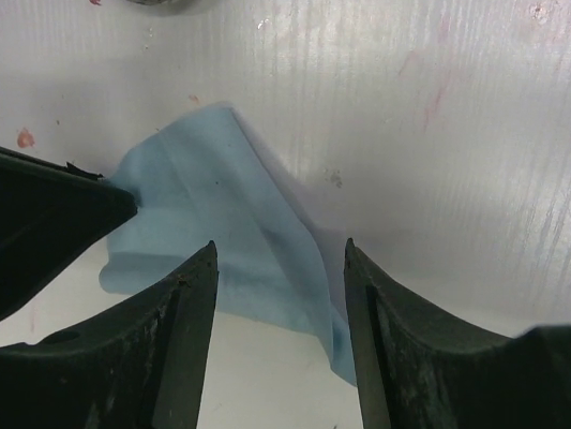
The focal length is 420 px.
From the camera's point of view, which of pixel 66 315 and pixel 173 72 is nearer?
pixel 173 72

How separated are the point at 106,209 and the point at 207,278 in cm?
8.3

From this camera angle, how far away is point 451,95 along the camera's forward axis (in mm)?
144

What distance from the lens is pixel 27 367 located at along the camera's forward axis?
4.6cm

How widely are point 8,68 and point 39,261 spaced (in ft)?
0.379

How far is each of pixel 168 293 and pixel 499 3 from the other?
133 millimetres

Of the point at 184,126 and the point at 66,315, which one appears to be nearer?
the point at 184,126

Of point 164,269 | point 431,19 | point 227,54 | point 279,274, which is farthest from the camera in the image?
point 164,269

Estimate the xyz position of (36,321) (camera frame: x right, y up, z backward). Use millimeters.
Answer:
(-158, -68, -271)

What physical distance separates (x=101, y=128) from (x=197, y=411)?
0.475ft

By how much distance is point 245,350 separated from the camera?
0.213 meters

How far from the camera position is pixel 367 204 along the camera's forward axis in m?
0.167

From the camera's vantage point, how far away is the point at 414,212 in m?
0.161

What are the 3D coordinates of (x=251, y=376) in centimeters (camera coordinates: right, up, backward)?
(-1.7, -8.3, -21.7)

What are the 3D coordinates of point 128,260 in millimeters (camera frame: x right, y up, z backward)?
(-83, -24, -224)

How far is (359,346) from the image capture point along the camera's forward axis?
0.386 feet

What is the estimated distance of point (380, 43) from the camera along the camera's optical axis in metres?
0.147

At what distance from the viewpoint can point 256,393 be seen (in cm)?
21.8

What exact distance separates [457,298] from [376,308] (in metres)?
0.086

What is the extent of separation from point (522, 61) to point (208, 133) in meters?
0.123

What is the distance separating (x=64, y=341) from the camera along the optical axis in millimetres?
74

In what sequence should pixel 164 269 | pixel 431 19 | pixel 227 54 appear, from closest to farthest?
pixel 431 19 < pixel 227 54 < pixel 164 269

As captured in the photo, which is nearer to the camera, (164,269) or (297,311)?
(297,311)
